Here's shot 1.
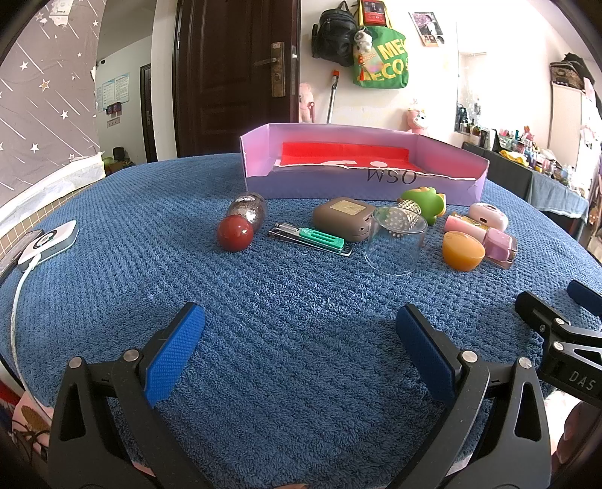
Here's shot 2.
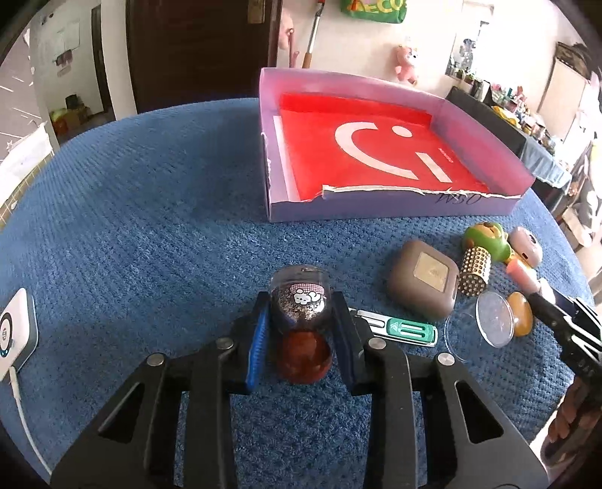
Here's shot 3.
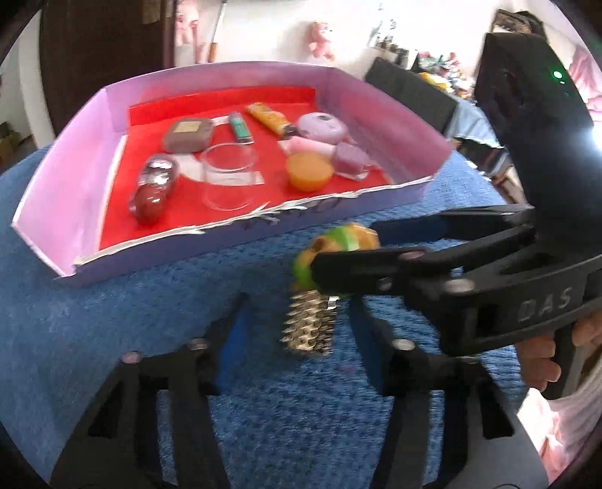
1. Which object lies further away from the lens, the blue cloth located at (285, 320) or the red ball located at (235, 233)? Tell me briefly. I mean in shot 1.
That's the red ball.
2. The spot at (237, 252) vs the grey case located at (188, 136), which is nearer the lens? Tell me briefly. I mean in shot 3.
The spot at (237, 252), by the look of it.
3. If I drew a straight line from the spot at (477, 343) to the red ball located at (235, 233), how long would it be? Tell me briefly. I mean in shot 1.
approx 16.6cm
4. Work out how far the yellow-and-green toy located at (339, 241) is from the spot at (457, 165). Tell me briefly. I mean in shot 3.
Roughly 33.1cm in a straight line.
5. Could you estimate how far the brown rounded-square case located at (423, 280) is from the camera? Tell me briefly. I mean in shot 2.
12.4cm or so.
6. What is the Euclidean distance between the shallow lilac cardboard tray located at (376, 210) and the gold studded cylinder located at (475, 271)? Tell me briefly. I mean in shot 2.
They're about 8.6cm apart.
